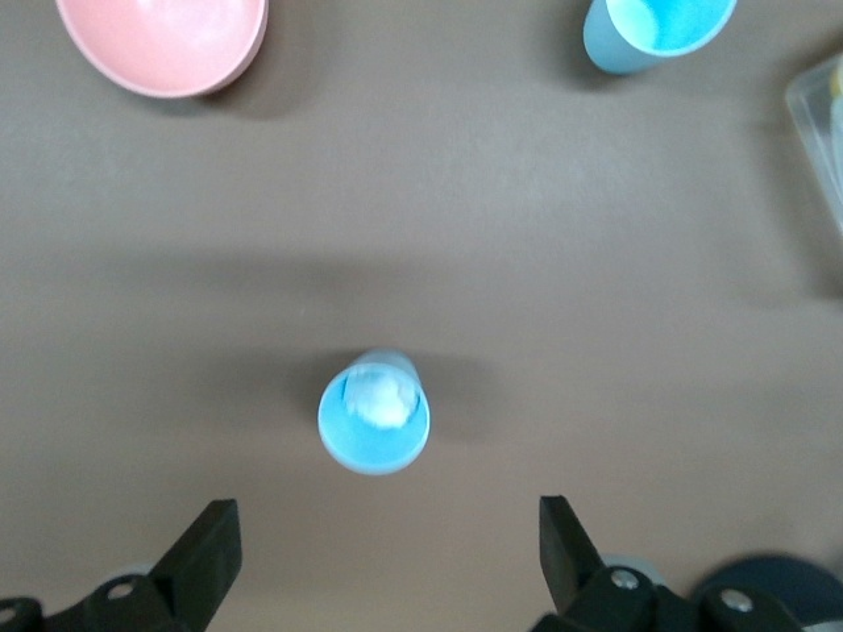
You're looking through the wrist camera. How would you move to aim straight at the light blue cup at pixel <648, 32>? A rough figure will do. Tell me briefly.
Translate 17 cm right and 24 cm up.

what's the forward distance to the light blue cup at pixel <648, 32> from the fingertips along the approach axis
A rough figure will do. Tell me briefly.
Approx. 23 cm.

